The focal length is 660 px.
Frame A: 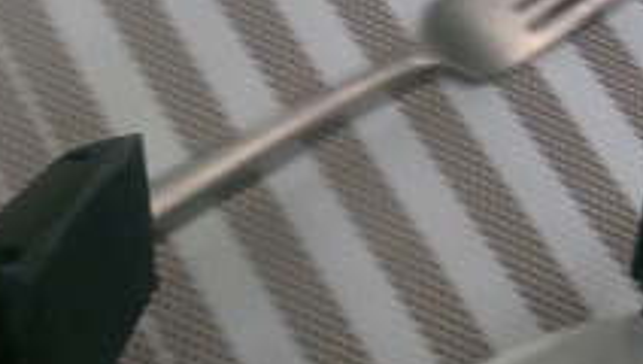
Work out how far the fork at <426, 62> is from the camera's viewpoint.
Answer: Looks like 0.156 m.
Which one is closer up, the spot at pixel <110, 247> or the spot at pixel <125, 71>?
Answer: The spot at pixel <110, 247>, it seems.
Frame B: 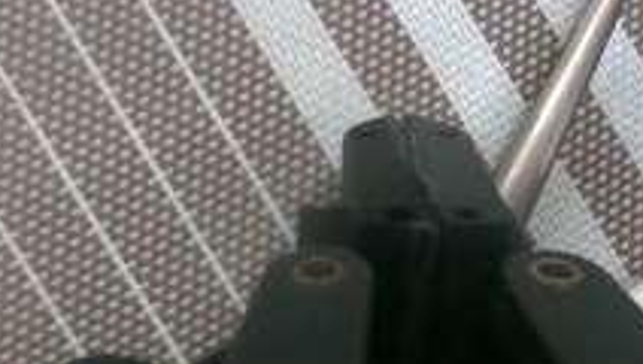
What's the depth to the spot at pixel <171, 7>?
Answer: The camera is 0.114 m from the spot at pixel <171, 7>.
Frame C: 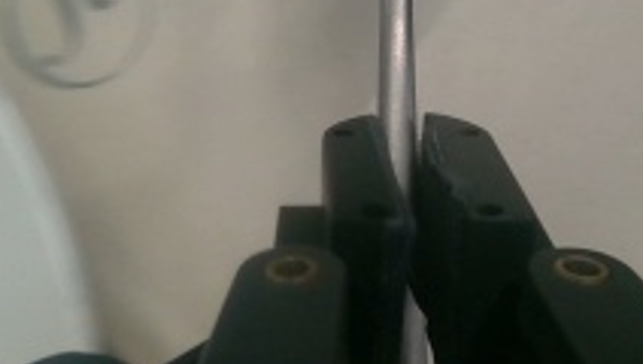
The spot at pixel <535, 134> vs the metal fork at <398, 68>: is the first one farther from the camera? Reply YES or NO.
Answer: YES
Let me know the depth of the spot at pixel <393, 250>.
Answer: Estimated at 0.083 m.
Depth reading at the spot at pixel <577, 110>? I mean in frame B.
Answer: Close to 0.116 m.
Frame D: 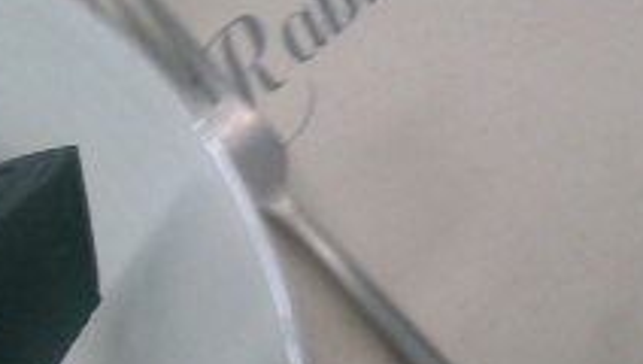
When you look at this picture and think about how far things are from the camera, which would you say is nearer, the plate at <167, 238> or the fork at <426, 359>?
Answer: That's the plate.
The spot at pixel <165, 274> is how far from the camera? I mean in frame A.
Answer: 0.136 m from the camera.
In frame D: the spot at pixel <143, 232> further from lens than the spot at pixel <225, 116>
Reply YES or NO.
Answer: NO
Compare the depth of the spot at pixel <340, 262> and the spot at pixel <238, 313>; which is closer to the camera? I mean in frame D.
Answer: I'd say the spot at pixel <238, 313>.
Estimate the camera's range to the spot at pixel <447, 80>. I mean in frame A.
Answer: 0.156 m, roughly.
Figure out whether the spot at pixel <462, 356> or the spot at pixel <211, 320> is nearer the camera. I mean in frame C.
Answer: the spot at pixel <462, 356>
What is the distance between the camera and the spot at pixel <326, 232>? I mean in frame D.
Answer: 0.146 m.
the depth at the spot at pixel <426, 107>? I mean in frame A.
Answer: I'd say 0.153 m.
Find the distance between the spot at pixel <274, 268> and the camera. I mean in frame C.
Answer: Approximately 0.079 m.
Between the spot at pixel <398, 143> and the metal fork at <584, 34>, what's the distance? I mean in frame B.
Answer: I get 0.044 m.
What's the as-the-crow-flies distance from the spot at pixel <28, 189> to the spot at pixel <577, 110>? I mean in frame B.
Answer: Roughly 0.095 m in a straight line.
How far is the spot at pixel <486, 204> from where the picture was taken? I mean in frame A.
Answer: Maybe 0.146 m.
